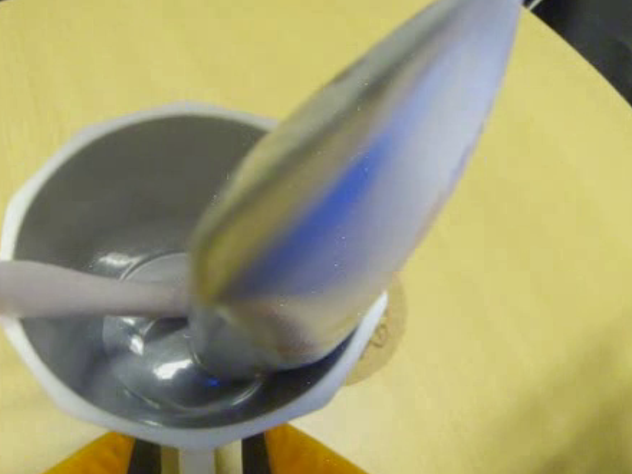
Question: Distance from camera to the spot at (491,359): does it exceed 0.1 m?
Answer: Yep

Question: Need to know the nearer one: the spot at (35,414) or the spot at (99,48).
Answer: The spot at (35,414)

Question: camera to the spot at (198,91) distance pls
[m]
Answer: ~0.285 m

Question: How far does the spot at (151,69) lie from the point of view of this shot? [m]
Answer: ~0.285 m

Question: Tell me the distance between the spot at (99,48) and the spot at (410,280). [m]
Answer: ~0.280 m

Question: Is the spot at (410,280) less than 0.3 m out from the lens?
Answer: Yep

Question: What's the camera depth reading for the spot at (513,300)? [m]
Answer: ~0.274 m

